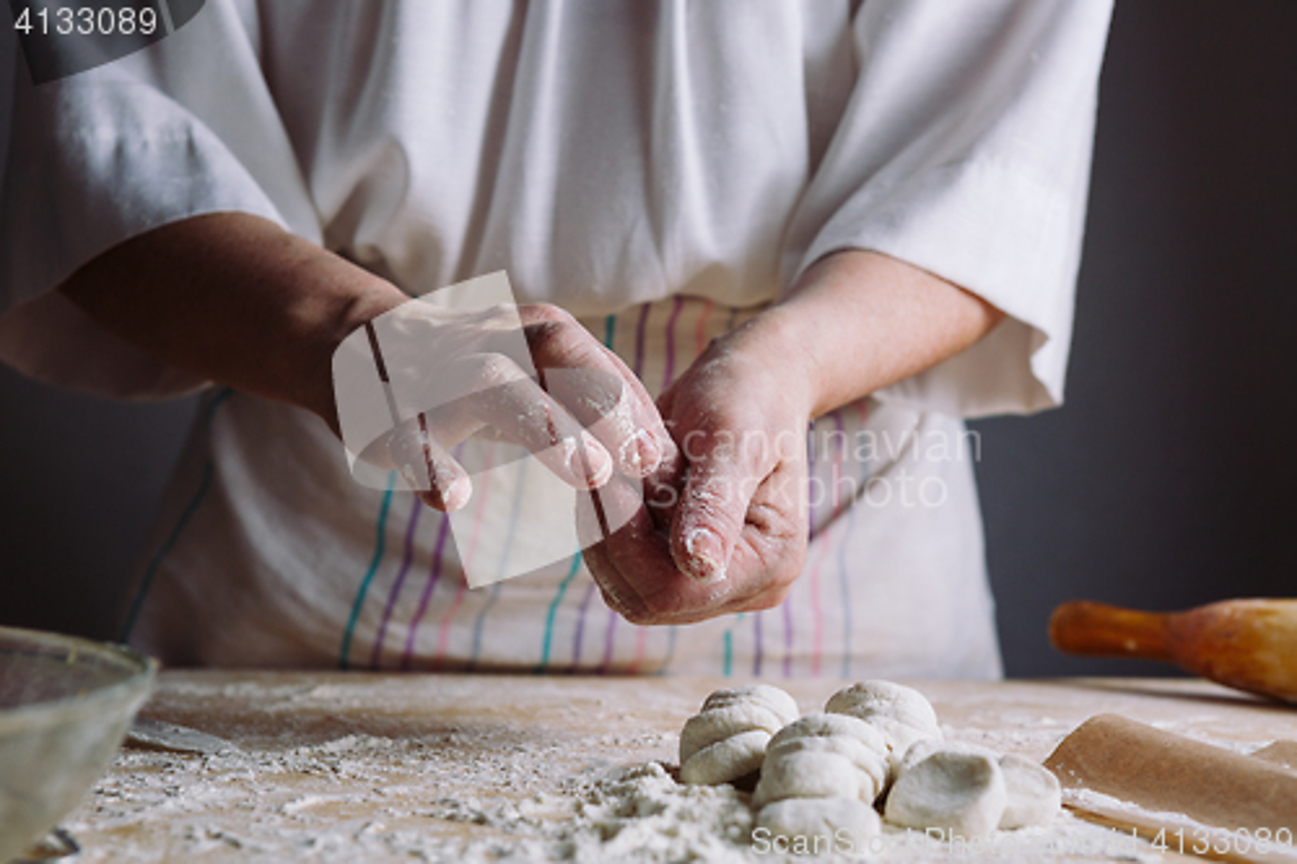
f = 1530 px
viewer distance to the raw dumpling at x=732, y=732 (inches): 29.6
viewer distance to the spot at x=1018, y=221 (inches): 44.2
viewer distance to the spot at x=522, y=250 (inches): 43.8
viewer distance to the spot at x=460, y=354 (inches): 31.5
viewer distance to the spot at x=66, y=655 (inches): 25.2
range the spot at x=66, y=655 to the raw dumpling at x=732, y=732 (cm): 31.0
